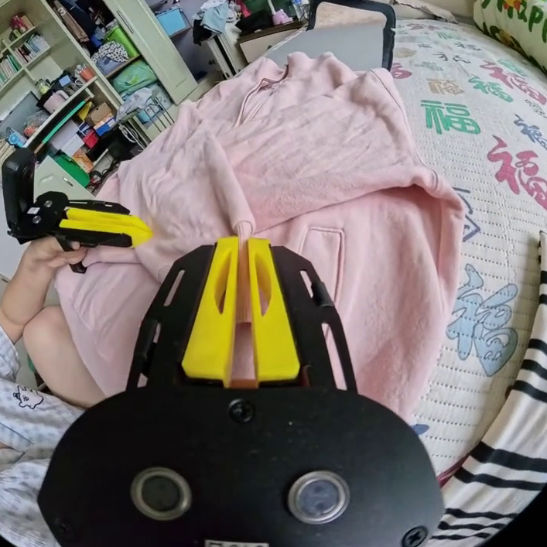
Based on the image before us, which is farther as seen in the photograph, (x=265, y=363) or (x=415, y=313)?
(x=415, y=313)

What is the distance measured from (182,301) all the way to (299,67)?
0.52m

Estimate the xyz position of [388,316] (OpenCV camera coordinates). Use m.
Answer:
(0.087, 0.035, 0.155)

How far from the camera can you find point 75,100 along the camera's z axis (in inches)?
37.84

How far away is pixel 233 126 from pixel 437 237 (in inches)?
13.59

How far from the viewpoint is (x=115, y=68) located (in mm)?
1024

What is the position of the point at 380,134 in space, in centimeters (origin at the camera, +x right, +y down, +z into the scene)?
(13.7, -16.3, 21.6)

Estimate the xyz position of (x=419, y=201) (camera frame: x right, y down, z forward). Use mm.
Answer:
(147, -65, 182)

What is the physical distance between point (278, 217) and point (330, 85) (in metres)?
0.31

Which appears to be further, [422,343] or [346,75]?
[346,75]

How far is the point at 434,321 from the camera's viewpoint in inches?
5.36

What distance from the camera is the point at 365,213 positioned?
0.19 metres

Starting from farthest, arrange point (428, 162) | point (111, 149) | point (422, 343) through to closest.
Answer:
1. point (111, 149)
2. point (428, 162)
3. point (422, 343)

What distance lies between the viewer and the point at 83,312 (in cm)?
23.0

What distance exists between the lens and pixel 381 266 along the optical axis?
0.17 metres

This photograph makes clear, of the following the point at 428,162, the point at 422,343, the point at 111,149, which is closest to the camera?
the point at 422,343

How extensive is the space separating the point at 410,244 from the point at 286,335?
0.15 meters

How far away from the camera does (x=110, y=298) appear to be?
22.7cm

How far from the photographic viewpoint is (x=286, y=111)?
277mm

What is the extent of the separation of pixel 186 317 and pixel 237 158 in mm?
248

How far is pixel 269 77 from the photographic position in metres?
0.39

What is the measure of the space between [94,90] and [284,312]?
242.6 centimetres

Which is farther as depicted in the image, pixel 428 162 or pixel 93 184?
pixel 93 184
